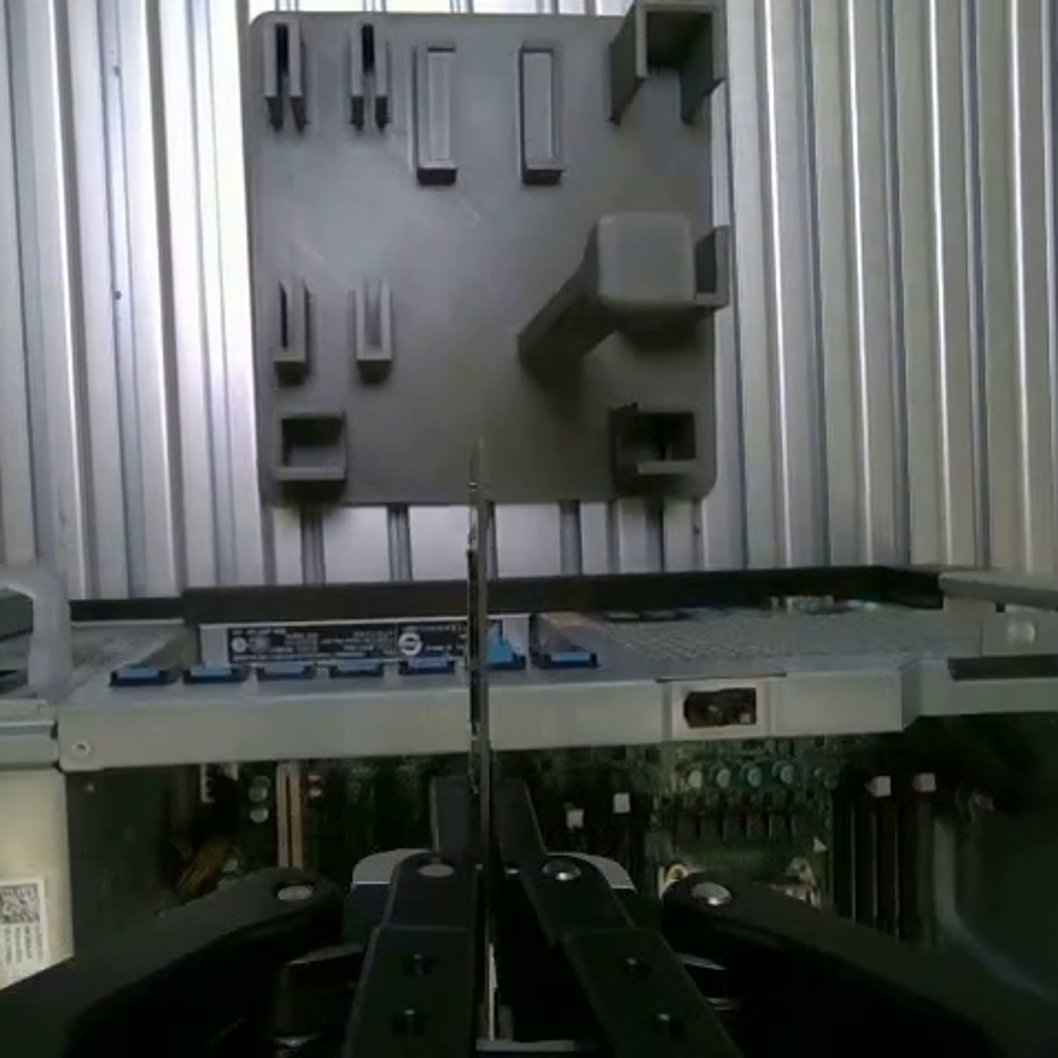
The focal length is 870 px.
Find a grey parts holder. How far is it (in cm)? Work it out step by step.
Pixel: (490, 252)
Endpoints: (254, 263), (728, 247)
Apparent size = √((728 − 254)² + (263 − 247)²) = 474 px
Physical size ≈ 20.2 cm
Depth = focal length × physical size ÷ apparent size = 870 × 20.2 ÷ 474 = 37.1 cm
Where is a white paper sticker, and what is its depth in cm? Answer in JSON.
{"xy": [20, 898], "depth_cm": 22.4}
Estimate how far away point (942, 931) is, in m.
0.39
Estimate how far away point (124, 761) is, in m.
0.22
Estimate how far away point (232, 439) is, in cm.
38.9
